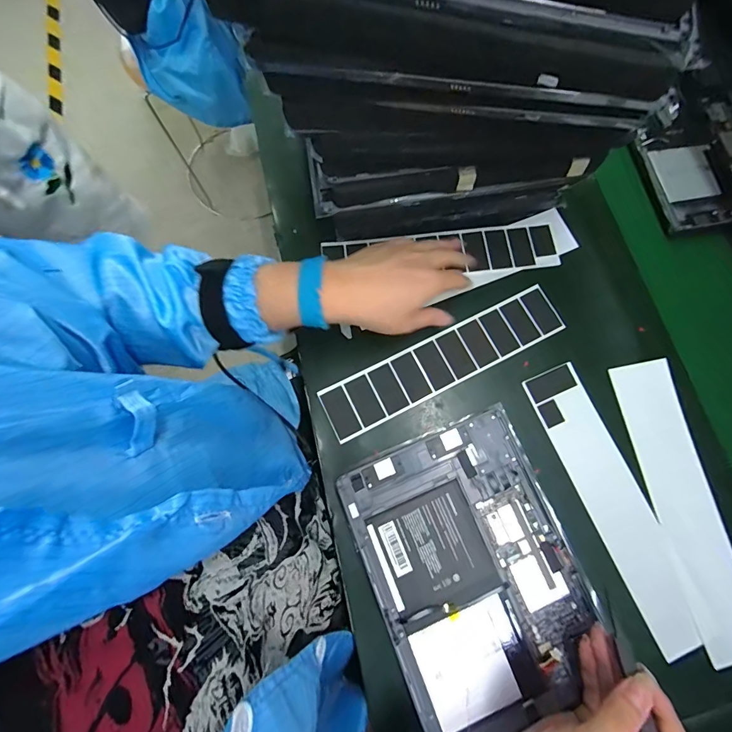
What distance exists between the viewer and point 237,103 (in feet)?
2.873

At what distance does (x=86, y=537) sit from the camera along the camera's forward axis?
0.193 meters

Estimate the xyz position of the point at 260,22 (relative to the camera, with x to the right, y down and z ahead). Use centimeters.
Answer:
(-5.4, -18.1, 20.7)

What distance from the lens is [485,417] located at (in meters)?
0.377

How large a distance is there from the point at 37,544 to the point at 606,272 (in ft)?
1.664

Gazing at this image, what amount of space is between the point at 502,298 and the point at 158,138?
4.752 feet

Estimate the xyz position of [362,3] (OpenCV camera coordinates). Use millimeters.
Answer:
(-1, -176, 186)

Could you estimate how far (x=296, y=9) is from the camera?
0.640 ft

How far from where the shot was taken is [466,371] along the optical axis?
41.7cm

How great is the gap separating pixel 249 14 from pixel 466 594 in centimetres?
42.9

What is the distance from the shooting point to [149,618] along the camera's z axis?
0.674 ft

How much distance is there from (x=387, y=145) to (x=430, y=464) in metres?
0.273

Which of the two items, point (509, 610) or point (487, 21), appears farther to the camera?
point (509, 610)

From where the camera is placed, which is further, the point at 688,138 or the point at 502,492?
the point at 688,138

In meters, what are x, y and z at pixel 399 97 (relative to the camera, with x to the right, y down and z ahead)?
(0.022, -0.170, 0.244)

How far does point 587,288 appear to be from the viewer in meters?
0.427

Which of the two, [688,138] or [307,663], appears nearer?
[307,663]

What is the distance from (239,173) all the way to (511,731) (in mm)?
1468

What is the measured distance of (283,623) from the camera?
0.329 meters

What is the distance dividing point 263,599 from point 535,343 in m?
0.337

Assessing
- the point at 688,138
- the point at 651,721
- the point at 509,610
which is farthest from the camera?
the point at 688,138

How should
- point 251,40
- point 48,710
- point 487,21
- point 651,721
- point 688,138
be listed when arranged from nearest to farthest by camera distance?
point 48,710, point 487,21, point 251,40, point 651,721, point 688,138

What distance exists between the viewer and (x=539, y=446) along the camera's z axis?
397mm
